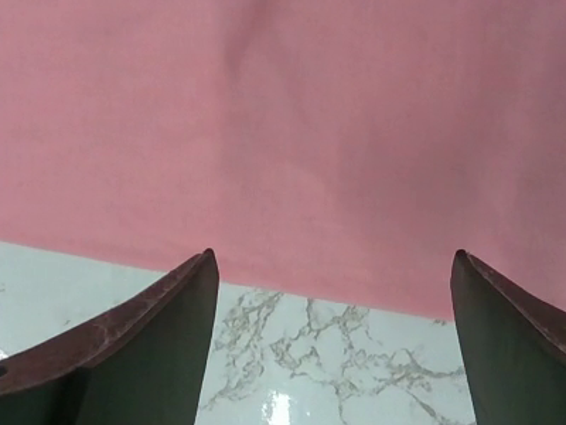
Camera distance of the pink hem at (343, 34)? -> 7.1 inches from the camera.
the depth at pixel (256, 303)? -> I'd say 8.9 inches.
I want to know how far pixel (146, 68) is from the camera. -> Somewhere near 8.3 inches.
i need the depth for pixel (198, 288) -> 5.3 inches from the camera.
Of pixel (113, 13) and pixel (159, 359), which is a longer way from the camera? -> Pixel (113, 13), by depth.
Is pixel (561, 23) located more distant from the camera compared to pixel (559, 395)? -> yes
